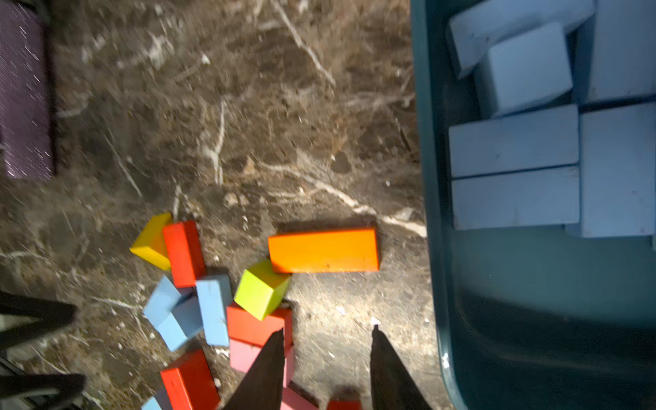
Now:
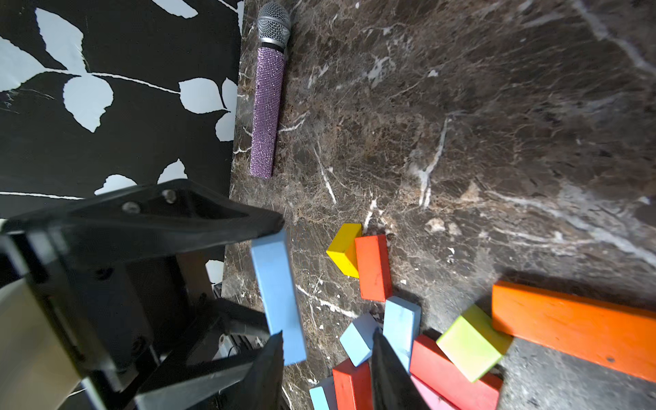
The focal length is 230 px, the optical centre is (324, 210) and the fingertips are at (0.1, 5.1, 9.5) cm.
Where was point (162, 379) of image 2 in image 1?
out of view
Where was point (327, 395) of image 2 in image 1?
[160, 400]
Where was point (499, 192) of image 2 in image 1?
[266, 163]
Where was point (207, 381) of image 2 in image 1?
out of view
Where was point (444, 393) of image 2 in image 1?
[254, 340]
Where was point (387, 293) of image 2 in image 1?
[199, 274]
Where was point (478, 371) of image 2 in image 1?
[262, 310]
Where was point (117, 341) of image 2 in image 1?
out of view
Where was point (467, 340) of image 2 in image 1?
[250, 288]
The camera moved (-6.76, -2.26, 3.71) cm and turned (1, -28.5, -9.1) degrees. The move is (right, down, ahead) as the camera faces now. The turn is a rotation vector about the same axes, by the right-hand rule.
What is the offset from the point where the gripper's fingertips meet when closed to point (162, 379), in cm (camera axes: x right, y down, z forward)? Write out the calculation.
Match in image 1: out of view, so can't triangulate
Depth: about 11.8 cm
Right of the camera: about -8.4 cm
Down from the camera: about 8.1 cm
From the fingertips = (right, down, depth) - fingertips = (-8.4, 8.1, 11.8) - (0.1, 5.1, 9.5) = (-8.5, 3.0, 2.3) cm
Would the fingertips close on that exact spot? no
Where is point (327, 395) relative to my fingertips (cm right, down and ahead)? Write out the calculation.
Match in image 1: (160, 400)
Lens distortion: small
Without the rotation = (160, 400) rotated by (-1, 28.5, 9.1) degrees = (273, 352)
Disparity in x = 273 - 327 = -54 px
Pixels from centre = 273 - 324 = -51 px
Depth = (focal length * move right - pixels from centre * move ahead) / disparity = (230 * (-6.76) - (-51) * 3.71) / (-54) = (-1554.8 - (-189.21)) / (-54) = -1365.59 / (-54) = 25.3 cm
Right of the camera: about 0.2 cm
Down from the camera: about 19.0 cm
From the fingertips = (right, down, depth) - fingertips = (0.2, 19.0, 25.3) - (0.1, 5.1, 9.5) = (0.1, 13.9, 15.8) cm
Would the fingertips close on that exact spot? no
